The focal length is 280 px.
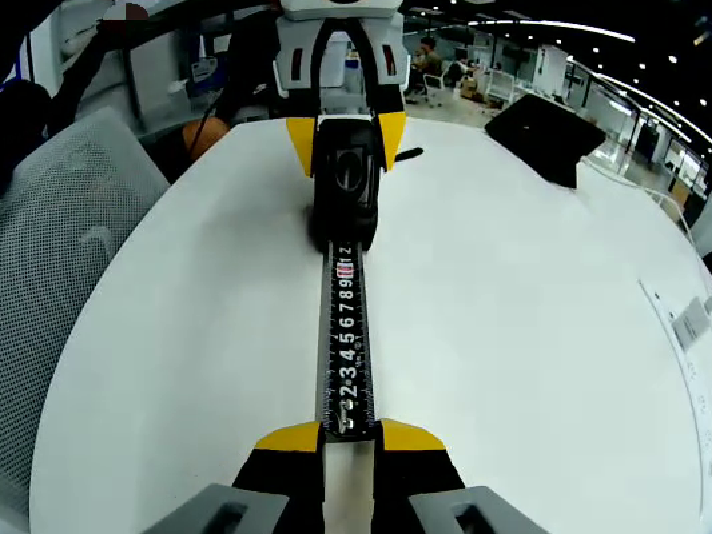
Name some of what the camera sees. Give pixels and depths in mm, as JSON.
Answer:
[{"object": "blade", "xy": [345, 363], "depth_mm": 135}, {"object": "case", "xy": [347, 188], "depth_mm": 181}]

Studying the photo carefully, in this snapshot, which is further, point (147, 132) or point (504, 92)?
point (504, 92)

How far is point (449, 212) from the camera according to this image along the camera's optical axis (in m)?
0.263

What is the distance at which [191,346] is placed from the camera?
151 mm

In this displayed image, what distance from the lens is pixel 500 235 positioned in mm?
243

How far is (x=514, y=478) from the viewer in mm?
99

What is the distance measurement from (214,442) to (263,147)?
39.1cm

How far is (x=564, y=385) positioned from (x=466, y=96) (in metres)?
5.405

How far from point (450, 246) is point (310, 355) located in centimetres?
14.5

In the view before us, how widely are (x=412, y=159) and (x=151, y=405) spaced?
0.378 metres

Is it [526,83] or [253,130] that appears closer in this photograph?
[253,130]

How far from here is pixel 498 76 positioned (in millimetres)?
3549

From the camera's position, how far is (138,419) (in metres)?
0.110

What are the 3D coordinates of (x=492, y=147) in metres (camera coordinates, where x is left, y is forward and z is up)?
(-0.245, 0.436, 0.219)

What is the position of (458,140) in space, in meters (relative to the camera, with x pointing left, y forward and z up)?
(-0.180, 0.438, 0.223)

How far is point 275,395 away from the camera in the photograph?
134 mm

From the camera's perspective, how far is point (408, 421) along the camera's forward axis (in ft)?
0.417

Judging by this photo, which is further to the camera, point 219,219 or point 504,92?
point 504,92
